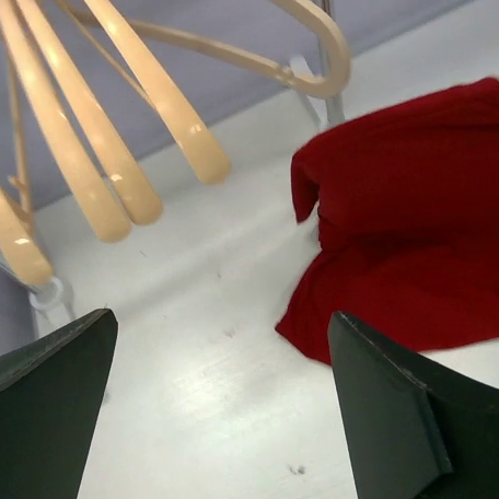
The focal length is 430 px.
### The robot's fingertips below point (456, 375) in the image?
No.

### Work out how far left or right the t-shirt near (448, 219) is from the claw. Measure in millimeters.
229mm right, more or less.

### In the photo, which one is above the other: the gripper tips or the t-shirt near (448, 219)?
The t-shirt near (448, 219) appears above the gripper tips in the photo.

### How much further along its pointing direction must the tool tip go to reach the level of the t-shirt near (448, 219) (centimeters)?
The t-shirt near (448, 219) is 24cm ahead.

